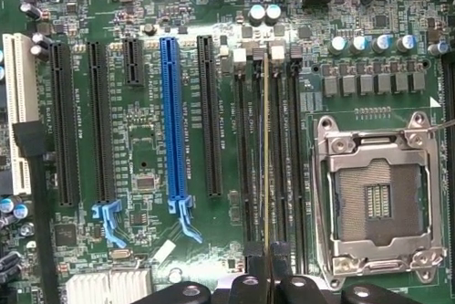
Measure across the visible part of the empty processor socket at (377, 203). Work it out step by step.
Actual size ~ 8.3 cm
Endpoints: (372, 131), (382, 272)
Size in the image = sqrt((382 - 372)**2 + (272 - 131)**2) = 141 px
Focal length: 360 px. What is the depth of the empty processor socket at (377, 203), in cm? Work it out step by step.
Depth = focal length * actual size / size in the image = 360 * 8.3 / 141 = 21.2 cm
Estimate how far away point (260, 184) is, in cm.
20.8
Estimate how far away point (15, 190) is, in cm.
18.9
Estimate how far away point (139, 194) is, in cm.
20.7
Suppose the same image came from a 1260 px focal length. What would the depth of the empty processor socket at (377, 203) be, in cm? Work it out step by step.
Depth = focal length * actual size / size in the image = 1260 * 8.3 / 141 = 74.2 cm
